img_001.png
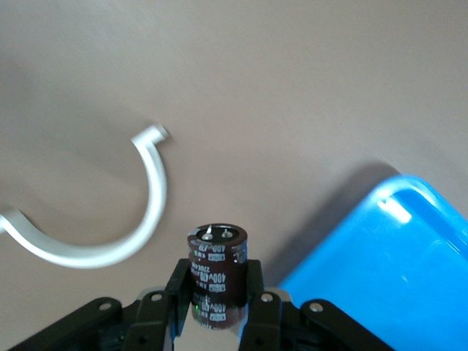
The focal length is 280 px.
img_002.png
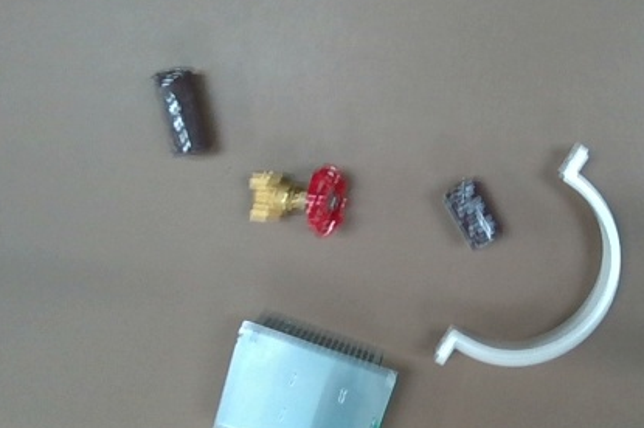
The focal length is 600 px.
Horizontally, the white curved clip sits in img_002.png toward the right.
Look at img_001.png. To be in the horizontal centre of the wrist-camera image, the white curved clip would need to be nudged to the right.
